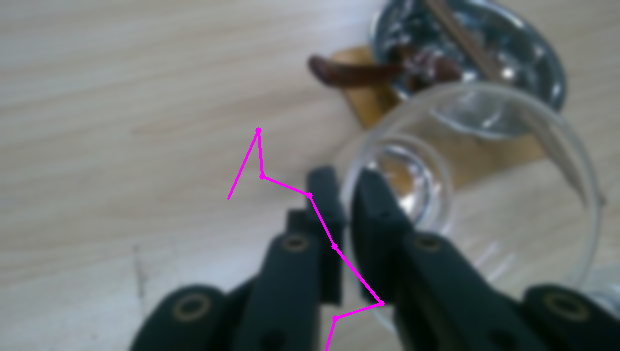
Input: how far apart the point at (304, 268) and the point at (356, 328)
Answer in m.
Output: about 0.13 m
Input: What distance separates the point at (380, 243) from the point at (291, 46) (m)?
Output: about 0.23 m
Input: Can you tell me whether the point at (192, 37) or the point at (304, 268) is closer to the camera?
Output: the point at (304, 268)
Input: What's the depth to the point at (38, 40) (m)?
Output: about 0.24 m
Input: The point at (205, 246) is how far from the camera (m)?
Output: about 0.19 m
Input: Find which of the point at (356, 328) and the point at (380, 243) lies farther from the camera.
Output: the point at (356, 328)
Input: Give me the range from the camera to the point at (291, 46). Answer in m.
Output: about 0.27 m
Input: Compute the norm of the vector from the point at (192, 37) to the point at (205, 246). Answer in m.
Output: about 0.18 m
